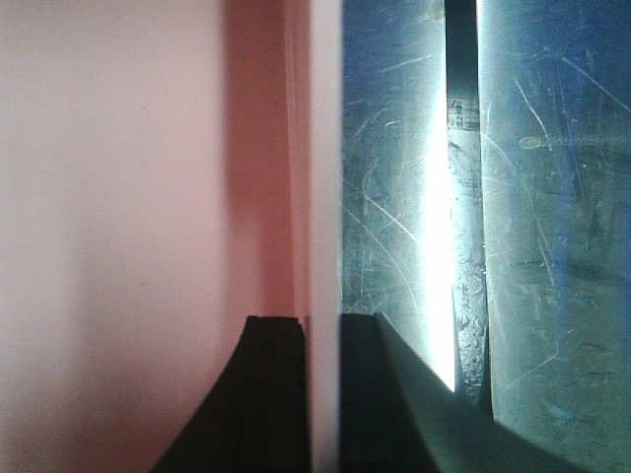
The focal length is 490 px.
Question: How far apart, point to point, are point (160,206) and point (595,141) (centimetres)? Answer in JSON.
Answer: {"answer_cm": 19.1}

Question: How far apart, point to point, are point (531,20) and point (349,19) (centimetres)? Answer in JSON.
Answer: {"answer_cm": 8.5}

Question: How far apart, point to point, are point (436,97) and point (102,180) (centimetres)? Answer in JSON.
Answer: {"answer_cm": 14.8}

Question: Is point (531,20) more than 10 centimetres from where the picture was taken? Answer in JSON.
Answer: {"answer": true}

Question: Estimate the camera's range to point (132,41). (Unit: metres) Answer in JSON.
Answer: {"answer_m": 0.177}

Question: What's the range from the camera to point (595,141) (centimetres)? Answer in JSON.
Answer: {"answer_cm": 22.1}

